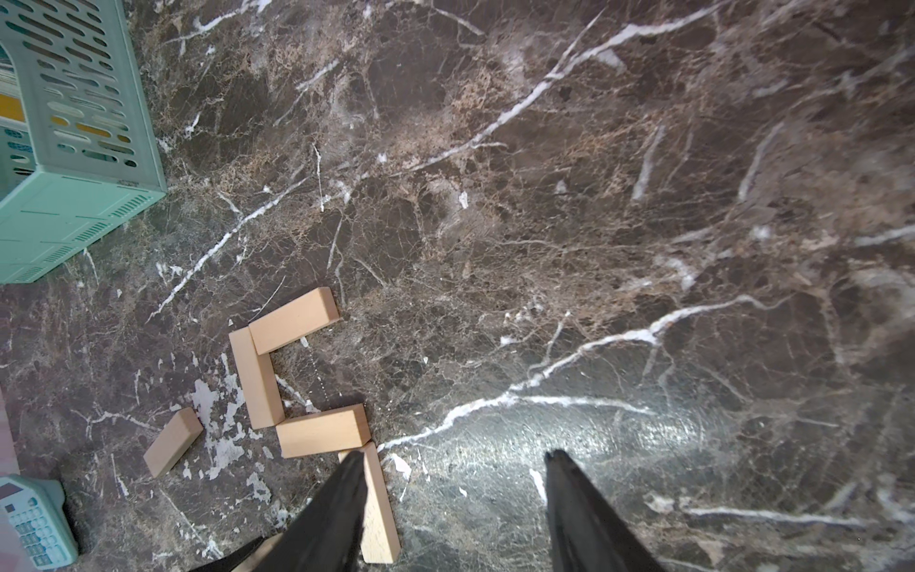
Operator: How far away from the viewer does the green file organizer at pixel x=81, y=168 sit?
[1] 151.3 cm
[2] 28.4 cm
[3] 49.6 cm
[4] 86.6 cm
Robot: [2] 28.4 cm
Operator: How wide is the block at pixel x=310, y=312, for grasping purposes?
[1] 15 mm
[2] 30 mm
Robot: [2] 30 mm
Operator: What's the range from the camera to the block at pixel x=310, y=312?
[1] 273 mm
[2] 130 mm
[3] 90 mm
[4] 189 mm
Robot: [1] 273 mm
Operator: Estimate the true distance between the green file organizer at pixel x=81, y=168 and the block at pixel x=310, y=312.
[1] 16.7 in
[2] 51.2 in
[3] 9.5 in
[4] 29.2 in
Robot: [3] 9.5 in
